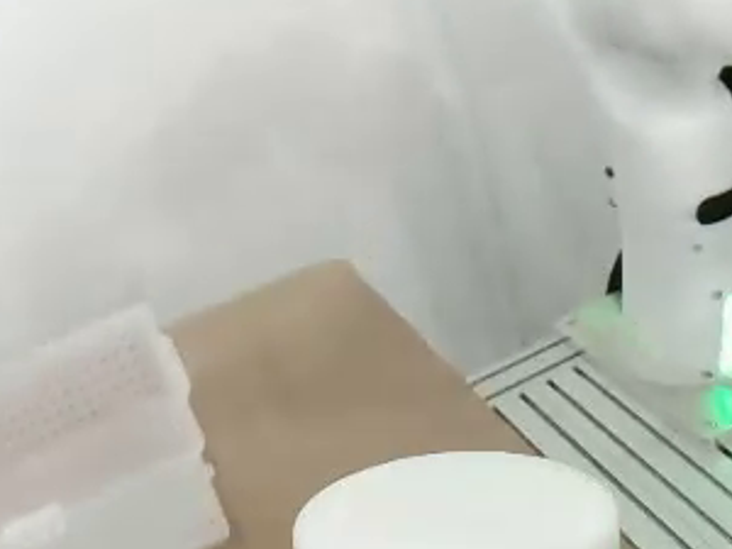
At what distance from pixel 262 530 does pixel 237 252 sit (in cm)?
96.3

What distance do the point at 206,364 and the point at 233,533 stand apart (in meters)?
0.202

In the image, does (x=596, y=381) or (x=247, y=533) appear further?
(x=596, y=381)

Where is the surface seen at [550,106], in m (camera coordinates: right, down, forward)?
(0.337, -0.317, 1.605)

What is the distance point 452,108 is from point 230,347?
926mm

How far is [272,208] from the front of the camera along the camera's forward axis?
4.721ft

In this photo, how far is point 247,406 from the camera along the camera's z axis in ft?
2.050

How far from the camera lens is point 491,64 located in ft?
4.988

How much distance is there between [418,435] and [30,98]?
0.907 metres

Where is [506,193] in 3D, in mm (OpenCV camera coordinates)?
(260, -153, 1639)

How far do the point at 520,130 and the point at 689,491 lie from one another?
1029 millimetres

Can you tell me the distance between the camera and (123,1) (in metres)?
1.218

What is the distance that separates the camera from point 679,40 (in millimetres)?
635

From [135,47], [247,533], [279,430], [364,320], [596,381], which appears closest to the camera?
[247,533]

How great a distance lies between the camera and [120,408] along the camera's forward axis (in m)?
0.651

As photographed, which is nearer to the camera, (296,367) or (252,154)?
(296,367)

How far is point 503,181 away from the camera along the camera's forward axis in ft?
5.336

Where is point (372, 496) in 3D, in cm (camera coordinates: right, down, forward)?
(0.1, 3.5, 13.7)

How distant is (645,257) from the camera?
2.628ft

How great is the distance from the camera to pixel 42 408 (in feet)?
2.108

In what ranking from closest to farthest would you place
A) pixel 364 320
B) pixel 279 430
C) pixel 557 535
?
pixel 557 535
pixel 279 430
pixel 364 320

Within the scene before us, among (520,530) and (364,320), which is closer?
(520,530)

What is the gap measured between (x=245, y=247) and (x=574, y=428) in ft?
2.600
